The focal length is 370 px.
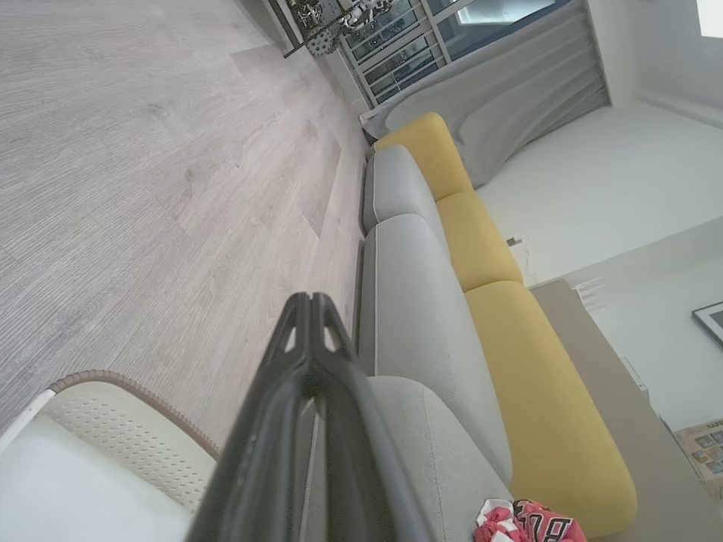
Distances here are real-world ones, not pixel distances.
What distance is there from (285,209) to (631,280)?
6.986ft

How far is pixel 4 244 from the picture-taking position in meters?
0.426

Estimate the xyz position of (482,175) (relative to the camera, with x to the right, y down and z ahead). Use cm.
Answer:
(111.5, -89.4, 354.8)

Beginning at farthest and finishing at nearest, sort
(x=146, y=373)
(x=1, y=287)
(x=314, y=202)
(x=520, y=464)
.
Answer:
(x=314, y=202)
(x=520, y=464)
(x=146, y=373)
(x=1, y=287)

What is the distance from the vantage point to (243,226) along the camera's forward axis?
96.8 cm

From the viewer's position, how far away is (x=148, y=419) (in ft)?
1.294

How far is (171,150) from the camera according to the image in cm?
81.0

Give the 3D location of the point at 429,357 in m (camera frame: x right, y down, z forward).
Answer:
(0.191, 0.246, 1.094)

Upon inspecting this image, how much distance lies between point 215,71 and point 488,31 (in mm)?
3124

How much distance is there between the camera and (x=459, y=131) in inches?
134.68

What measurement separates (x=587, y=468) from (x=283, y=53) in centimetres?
232.2

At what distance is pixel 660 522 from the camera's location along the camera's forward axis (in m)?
1.261

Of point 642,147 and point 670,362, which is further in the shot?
point 642,147

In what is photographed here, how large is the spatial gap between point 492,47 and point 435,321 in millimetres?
3064

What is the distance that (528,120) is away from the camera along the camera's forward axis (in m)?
3.456

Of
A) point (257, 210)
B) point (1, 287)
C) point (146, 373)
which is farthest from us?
point (257, 210)

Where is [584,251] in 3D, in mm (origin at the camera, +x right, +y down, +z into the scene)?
(1331, -123, 2343)

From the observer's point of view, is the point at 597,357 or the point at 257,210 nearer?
the point at 257,210

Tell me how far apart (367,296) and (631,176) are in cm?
232.3

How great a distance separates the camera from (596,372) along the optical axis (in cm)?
176.3

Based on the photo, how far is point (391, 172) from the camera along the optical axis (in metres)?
2.327

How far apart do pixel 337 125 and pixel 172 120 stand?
1.805 m

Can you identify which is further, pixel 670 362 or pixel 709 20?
pixel 709 20
